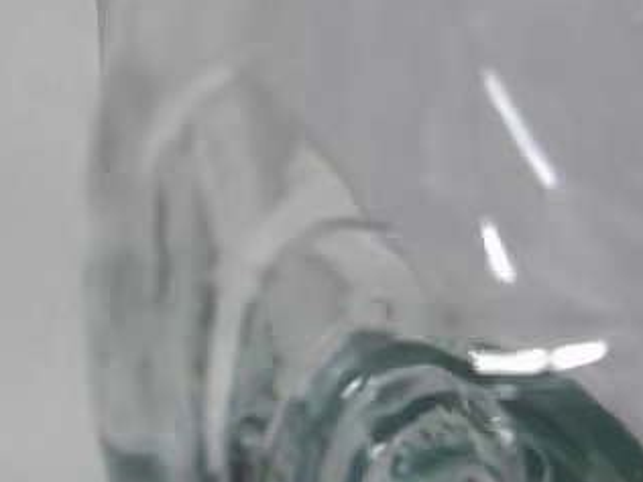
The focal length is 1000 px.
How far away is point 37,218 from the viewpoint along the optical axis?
18.18 inches

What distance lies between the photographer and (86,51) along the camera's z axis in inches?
21.00

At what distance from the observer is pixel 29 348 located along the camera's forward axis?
0.432 meters

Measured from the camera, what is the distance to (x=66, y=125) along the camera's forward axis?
500 millimetres

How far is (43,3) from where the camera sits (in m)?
0.512

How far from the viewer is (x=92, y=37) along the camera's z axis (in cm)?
54.1

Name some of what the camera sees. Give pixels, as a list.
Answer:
- Yibao mineral water [414, 417]

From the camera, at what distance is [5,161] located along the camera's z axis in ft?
1.484

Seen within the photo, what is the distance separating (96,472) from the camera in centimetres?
44.7
